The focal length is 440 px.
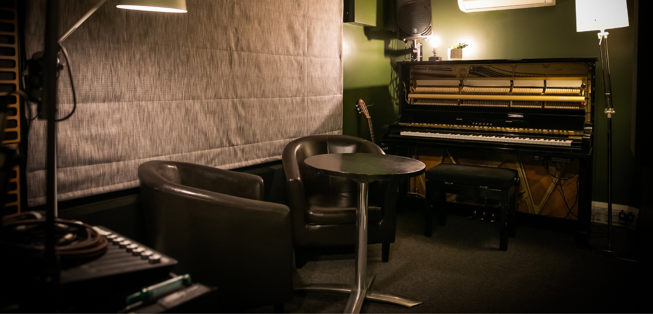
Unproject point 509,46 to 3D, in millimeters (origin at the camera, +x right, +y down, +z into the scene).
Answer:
(1764, -1068, 4254)

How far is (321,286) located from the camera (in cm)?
247

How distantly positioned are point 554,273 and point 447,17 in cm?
280

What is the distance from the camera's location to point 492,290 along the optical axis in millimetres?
2545

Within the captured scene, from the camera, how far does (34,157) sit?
190 centimetres

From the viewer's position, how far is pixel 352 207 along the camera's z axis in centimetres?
270

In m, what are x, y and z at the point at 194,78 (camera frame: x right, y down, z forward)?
(-0.76, -0.45, 2.55)

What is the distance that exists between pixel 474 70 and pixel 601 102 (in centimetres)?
111

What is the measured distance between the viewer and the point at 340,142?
126 inches

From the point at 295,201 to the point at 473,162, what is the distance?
201 cm

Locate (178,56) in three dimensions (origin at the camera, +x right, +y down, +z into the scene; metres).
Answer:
(-0.82, -0.55, 2.45)

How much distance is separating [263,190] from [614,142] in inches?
124

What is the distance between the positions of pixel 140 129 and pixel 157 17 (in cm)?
60

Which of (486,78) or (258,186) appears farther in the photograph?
(486,78)

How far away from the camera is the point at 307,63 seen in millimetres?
3443

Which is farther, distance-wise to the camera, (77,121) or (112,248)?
(77,121)

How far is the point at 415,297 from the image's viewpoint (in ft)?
8.05

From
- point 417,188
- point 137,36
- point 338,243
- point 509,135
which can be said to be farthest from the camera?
point 417,188

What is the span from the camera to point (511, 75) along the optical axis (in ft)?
12.6

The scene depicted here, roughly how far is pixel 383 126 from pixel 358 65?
62 centimetres

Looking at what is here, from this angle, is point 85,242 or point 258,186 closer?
point 85,242

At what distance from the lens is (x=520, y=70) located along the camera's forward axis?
3.80 m

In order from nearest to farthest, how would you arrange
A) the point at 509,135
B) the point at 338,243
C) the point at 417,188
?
the point at 338,243, the point at 509,135, the point at 417,188
